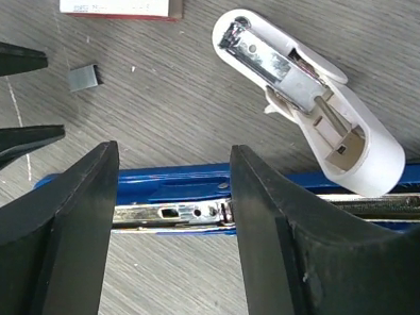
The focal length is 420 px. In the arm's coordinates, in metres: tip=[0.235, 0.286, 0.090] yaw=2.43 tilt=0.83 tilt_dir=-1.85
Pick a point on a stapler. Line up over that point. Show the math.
Stapler: at (174, 210)
Spot straight below the gripper: (237, 118)
Gap right in the picture ≈ -0.025 m
Gap up in the picture ≈ -0.046 m
Picture right, in the arm's axes = (cos(yaw), sin(yaw)) = (cos(2.43), sin(2.43)) = (-0.757, 0.653)
Picture up, in the arm's axes = (-sin(yaw), cos(yaw)) = (-0.653, -0.757)
Move = gap right * picture right + gap up * picture up = -0.025 * (-0.757, 0.653) + (-0.046) * (-0.653, -0.757) = (0.049, 0.018) m
New position = tip + move = (0.235, 0.286) + (0.049, 0.018) = (0.284, 0.304) m
Length of the move = sqrt(0.049^2 + 0.018^2) = 0.052 m
Lined up already (within 0.02 m)? 0.052 >= 0.02, so no
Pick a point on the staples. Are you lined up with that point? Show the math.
Staples: at (84, 76)
Spot straight below the gripper: (237, 118)
Gap right in the picture ≈ -0.096 m
Gap up in the picture ≈ 0.018 m
Picture right, in the arm's axes = (cos(yaw), sin(yaw)) = (cos(2.43), sin(2.43)) = (-0.757, 0.653)
Picture up, in the arm's axes = (-sin(yaw), cos(yaw)) = (-0.653, -0.757)
Move = gap right * picture right + gap up * picture up = -0.096 * (-0.757, 0.653) + 0.018 * (-0.653, -0.757) = (0.061, -0.076) m
New position = tip + move = (0.235, 0.286) + (0.061, -0.076) = (0.296, 0.210) m
Length of the move = sqrt(0.061^2 + (-0.076)^2) = 0.097 m
Lined up (within 0.02 m)? 0.097 >= 0.02, so no
